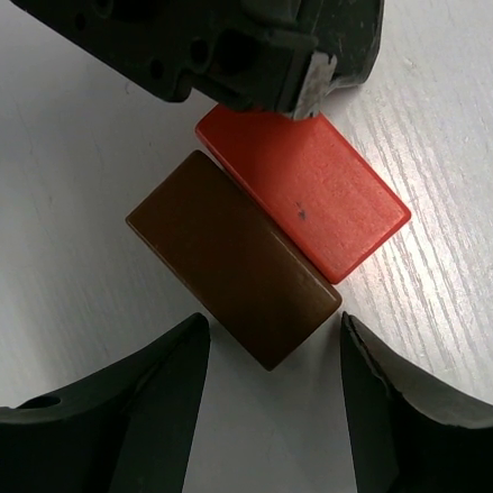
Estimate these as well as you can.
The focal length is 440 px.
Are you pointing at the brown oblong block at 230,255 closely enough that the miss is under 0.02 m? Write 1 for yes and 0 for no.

0

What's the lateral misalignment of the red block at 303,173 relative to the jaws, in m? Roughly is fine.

0.01 m right

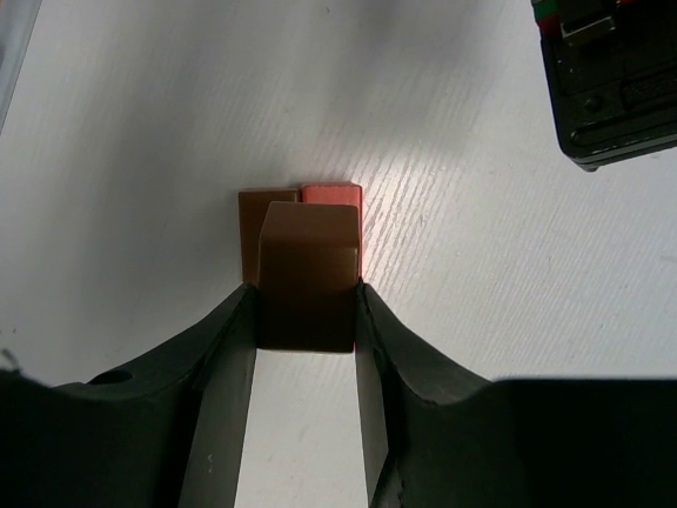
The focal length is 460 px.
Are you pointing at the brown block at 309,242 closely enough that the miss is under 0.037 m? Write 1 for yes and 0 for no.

1

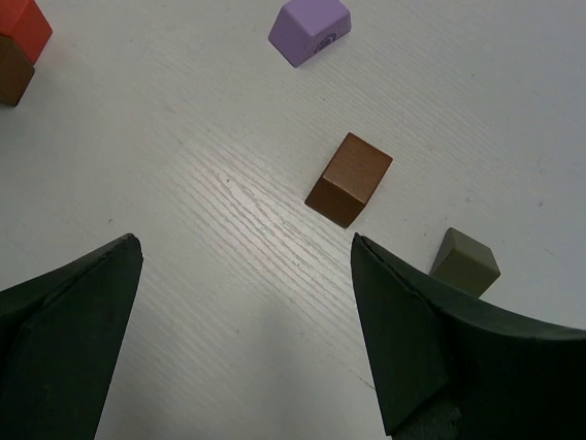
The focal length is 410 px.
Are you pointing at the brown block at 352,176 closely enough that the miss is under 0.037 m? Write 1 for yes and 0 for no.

0

